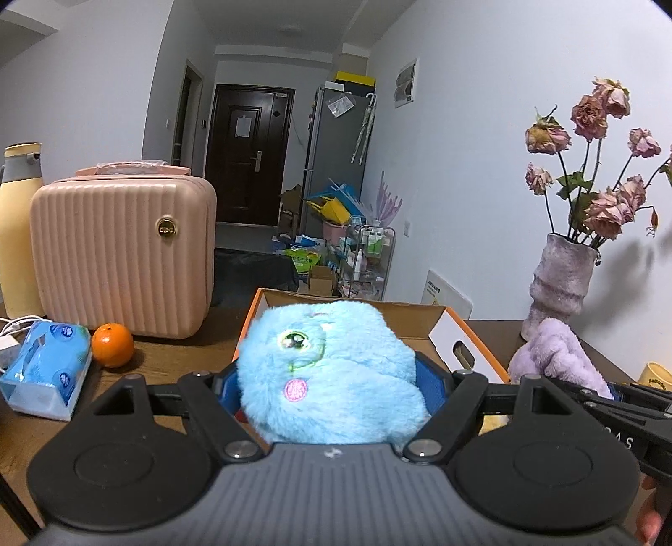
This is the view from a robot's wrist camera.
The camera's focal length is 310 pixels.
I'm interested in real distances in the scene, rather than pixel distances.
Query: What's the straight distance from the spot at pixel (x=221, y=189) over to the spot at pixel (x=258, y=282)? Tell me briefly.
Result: Looks like 3.74 m.
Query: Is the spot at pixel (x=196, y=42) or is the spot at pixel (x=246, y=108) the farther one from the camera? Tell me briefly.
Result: My answer is the spot at pixel (x=246, y=108).
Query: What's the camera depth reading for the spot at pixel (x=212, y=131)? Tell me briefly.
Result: Around 4.02 m.
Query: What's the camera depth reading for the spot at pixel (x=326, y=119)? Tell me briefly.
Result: About 2.68 m.
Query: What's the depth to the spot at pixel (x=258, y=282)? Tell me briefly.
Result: Somewhere near 1.22 m.
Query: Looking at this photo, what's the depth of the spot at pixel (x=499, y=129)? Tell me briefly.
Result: The camera is 1.04 m from the spot at pixel (x=499, y=129).
